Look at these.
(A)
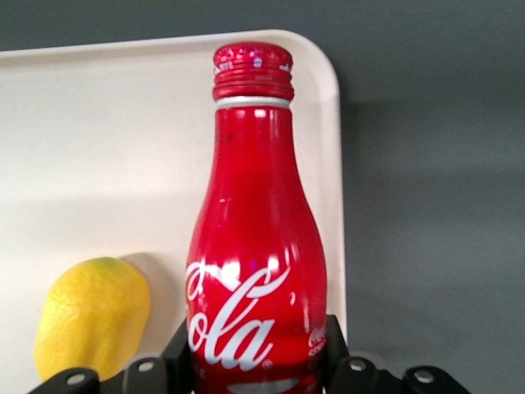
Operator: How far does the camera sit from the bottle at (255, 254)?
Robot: 10.9 centimeters
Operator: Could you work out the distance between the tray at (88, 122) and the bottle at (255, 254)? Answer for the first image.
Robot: 16.5 centimeters
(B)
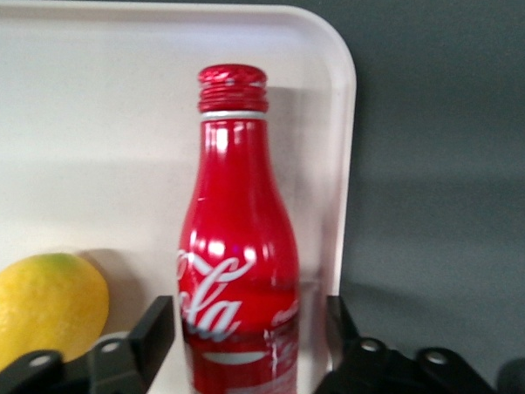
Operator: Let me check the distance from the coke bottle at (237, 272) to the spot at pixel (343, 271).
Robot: 7.4 centimeters
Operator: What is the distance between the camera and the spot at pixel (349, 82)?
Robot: 15.5 centimeters
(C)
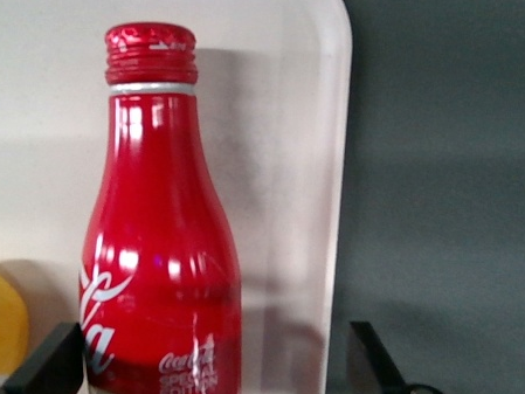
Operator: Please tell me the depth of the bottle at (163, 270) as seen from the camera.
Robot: 12.5 centimeters
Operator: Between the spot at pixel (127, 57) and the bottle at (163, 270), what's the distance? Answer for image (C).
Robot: 6.1 centimeters
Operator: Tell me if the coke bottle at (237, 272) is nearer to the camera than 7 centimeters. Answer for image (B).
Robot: Nope
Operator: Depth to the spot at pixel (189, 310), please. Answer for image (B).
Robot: 12.9 centimeters
